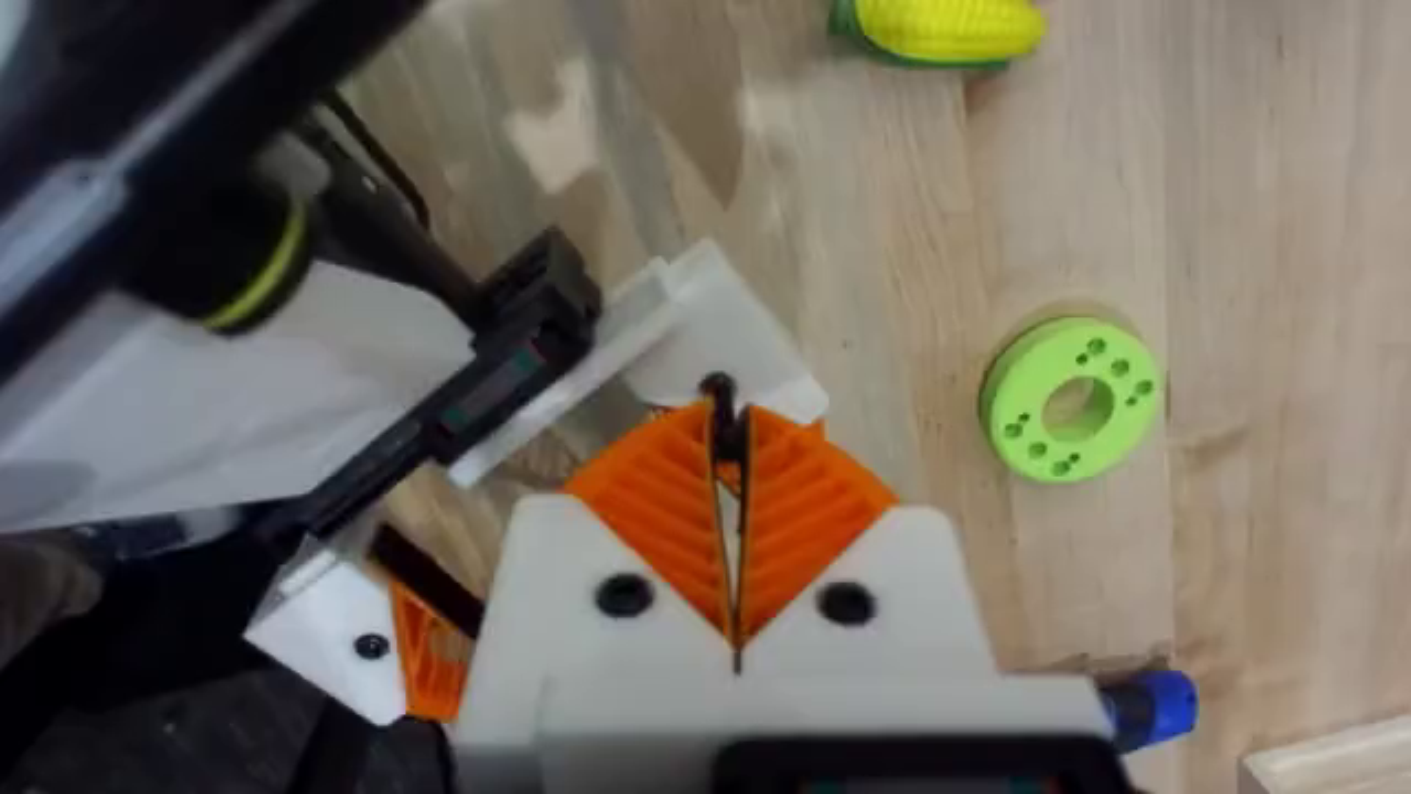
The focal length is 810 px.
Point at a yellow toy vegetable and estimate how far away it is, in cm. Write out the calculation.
Location: (962, 36)
Endpoints: (832, 33), (1041, 33)
Size in pixels = 1041 - 832 = 209 px
Actual size: about 8.7 cm
Depth = focal length * actual size / size in pixels = 810 * 8.7 / 209 = 33.7 cm
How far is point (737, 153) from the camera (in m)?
0.36
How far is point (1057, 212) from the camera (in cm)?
38.9
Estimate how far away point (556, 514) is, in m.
0.15
